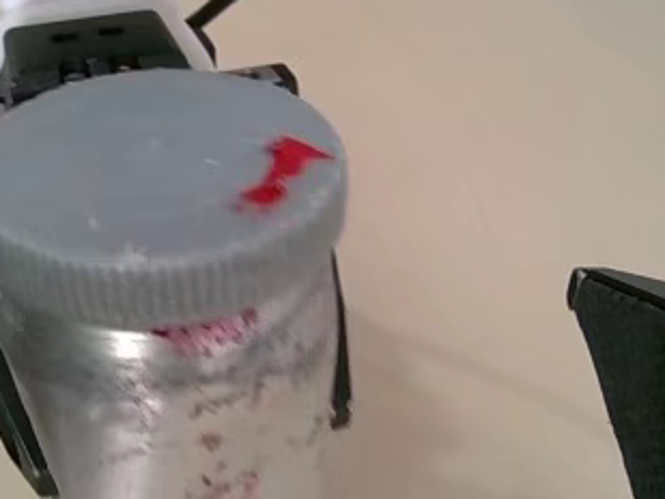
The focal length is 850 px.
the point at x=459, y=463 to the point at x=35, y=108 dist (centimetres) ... 22
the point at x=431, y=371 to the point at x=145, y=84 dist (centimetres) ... 23
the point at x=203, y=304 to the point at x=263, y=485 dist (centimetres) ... 3
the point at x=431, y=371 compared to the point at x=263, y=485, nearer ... point at x=263, y=485
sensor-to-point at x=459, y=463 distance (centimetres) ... 30
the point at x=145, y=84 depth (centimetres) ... 12
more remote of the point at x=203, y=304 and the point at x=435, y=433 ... point at x=435, y=433
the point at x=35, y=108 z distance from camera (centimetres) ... 11
